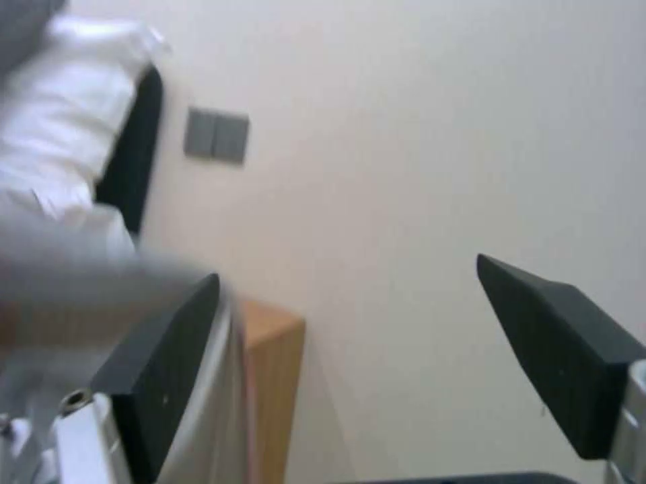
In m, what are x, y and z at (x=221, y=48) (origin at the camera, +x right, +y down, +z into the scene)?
(-0.262, -0.376, 0.833)

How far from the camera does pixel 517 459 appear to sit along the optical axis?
2.067 feet

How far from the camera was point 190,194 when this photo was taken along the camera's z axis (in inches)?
32.72

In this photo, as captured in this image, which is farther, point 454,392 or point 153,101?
point 153,101

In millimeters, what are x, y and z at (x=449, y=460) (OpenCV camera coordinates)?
(255, 329, 658)

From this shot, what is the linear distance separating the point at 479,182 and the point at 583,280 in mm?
235

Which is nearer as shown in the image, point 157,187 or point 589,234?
point 589,234

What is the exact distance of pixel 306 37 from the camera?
78.0cm

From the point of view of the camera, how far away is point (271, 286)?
30.25 inches

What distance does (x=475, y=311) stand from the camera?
0.663m

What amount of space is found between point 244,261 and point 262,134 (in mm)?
233

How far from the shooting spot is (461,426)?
2.155ft

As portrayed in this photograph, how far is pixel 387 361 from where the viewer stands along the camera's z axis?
698mm

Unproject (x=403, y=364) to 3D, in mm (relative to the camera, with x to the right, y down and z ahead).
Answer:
(167, 190, 690)

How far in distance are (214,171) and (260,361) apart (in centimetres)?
44.5

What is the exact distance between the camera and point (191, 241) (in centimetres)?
82.5

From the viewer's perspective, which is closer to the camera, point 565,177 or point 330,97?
point 565,177

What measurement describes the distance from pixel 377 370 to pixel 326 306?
0.500ft

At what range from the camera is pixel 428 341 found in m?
0.681

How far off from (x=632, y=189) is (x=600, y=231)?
0.080 meters

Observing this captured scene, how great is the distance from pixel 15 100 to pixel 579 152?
1.109 m
